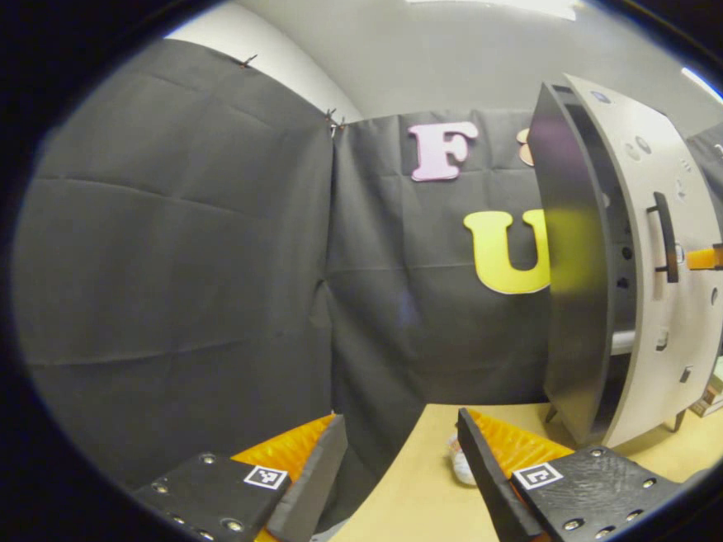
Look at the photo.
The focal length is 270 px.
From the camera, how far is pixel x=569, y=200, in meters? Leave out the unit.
0.416

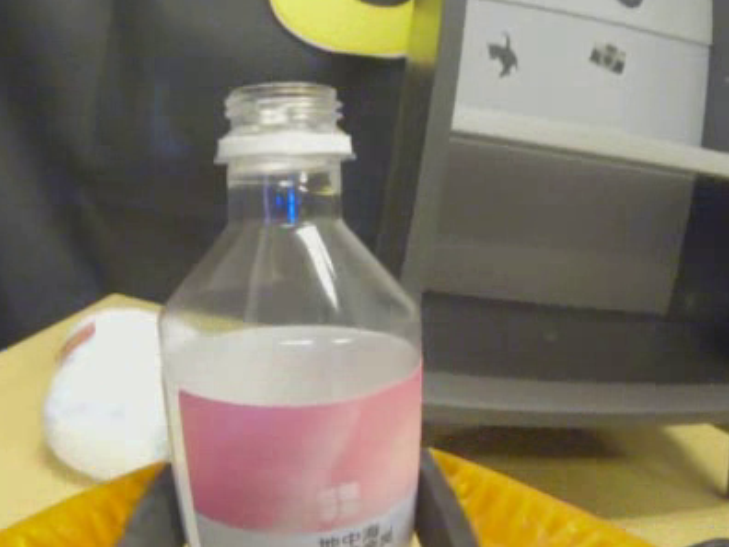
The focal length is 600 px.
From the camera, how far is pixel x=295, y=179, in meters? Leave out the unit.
0.117

